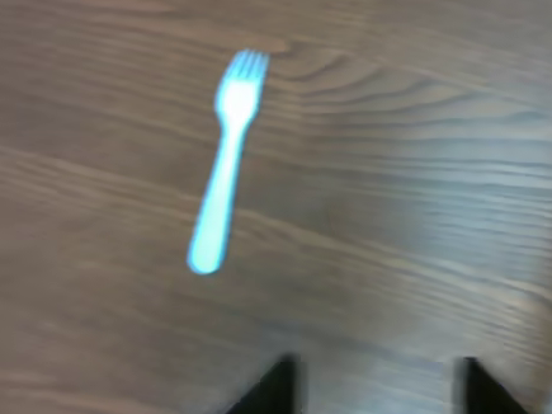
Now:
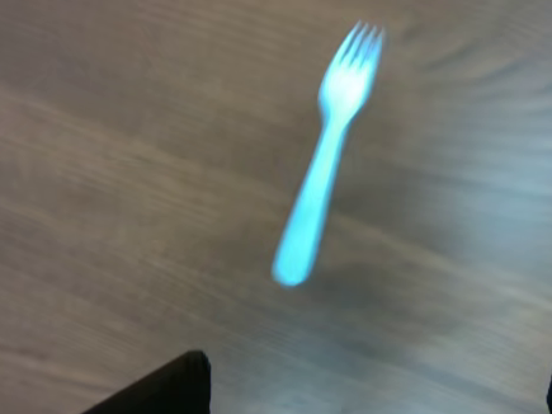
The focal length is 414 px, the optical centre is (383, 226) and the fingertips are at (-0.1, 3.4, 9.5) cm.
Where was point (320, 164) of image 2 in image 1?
[222, 166]
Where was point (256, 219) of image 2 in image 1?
[172, 218]
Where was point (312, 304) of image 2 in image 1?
[232, 291]
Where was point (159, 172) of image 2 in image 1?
[78, 182]
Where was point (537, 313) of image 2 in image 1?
[417, 278]
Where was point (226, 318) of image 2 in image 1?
[152, 309]
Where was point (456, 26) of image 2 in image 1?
[330, 40]
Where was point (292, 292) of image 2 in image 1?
[213, 282]
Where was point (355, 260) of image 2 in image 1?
[264, 248]
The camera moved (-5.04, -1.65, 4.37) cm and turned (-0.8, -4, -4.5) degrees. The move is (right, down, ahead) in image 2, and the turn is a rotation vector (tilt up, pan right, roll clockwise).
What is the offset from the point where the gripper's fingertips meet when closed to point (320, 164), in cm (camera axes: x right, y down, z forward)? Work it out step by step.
In image 1: (222, 166)
Lens distortion: small
Corrected for the turn = (222, 166) rotated by (0.8, 4, 4.5) degrees = (259, 151)
Parallax in x = 259 − 320 = -61 px
Pixels from centre = 259 − 383 = -124 px
Depth = (focal length × move right − pixels from centre × move ahead) ÷ parallax = (414 × (-5.04) − (-124) × 4.37) ÷ (-61) = (-2086.56 − (-541.88)) ÷ (-61) = -1544.68 ÷ (-61) = 25.3 cm
Right of the camera = (x − centre x) × depth ÷ focal length = (320 − 383) × 25.3 ÷ 414 = -3.9 cm
Down from the camera = (y − centre y) × depth ÷ focal length = (164 − 226) × 25.3 ÷ 414 = -3.8 cm
Offset = (right, down, depth) − fingertips = (-3.9, -3.8, 25.3) − (-0.1, 3.4, 9.5) = (-3.8, -7.2, 15.8) cm
If I closed now, would that point be between the fingertips? no
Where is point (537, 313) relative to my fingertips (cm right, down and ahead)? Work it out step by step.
In image 1: (417, 278)
Lens distortion: small
Corrected for the turn = (417, 278) rotated by (0.8, 4, 4.5) degrees = (442, 276)
Parallax in x = 442 − 537 = -95 px
Pixels from centre = 442 − 383 = 59 px
Depth = (focal length × move right − pixels from centre × move ahead) ÷ parallax = (414 × (-5.04) − 59 × 4.37) ÷ (-95) = (-2086.56 − 257.83) ÷ (-95) = -2344.39 ÷ (-95) = 24.7 cm
Right of the camera = (x − centre x) × depth ÷ focal length = (537 − 383) × 24.7 ÷ 414 = 9.2 cm
Down from the camera = (y − centre y) × depth ÷ focal length = (313 − 226) × 24.7 ÷ 414 = 5.2 cm
Offset = (right, down, depth) − fingertips = (9.2, 5.2, 24.7) − (-0.1, 3.4, 9.5) = (9.3, 1.8, 15.2) cm
If I closed now, would that point be between the fingertips? no
